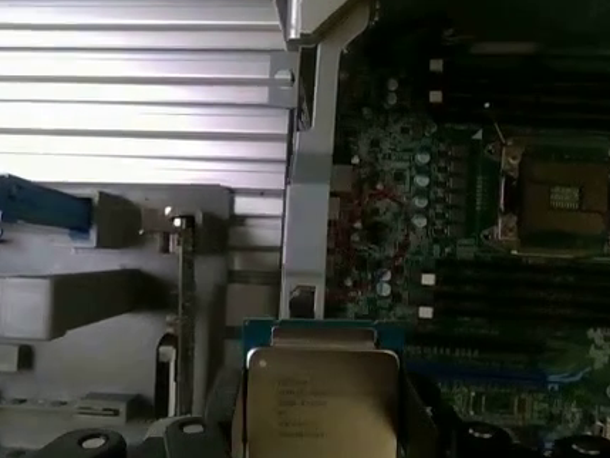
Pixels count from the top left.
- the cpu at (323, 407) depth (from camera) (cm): 13.8
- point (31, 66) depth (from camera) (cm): 40.2
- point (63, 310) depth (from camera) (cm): 26.2
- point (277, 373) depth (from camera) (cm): 13.9
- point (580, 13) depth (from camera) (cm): 31.0
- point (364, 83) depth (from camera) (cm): 38.1
